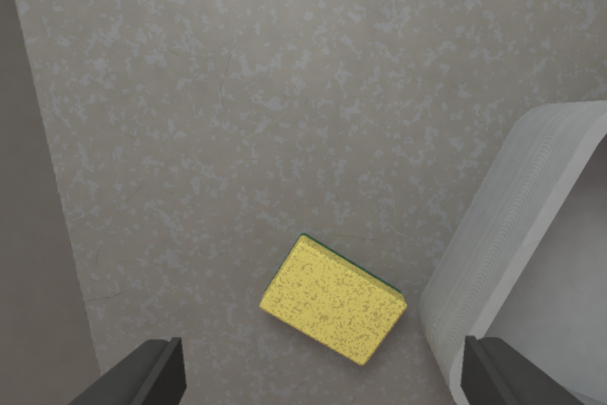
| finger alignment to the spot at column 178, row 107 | left 95 mm, then up 60 mm |
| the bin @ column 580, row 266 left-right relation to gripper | right |
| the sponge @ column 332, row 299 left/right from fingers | right 8 mm |
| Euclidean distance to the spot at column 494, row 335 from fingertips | 254 mm |
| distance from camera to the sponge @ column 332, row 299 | 297 mm |
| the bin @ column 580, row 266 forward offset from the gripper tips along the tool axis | 194 mm |
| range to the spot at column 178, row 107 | 292 mm |
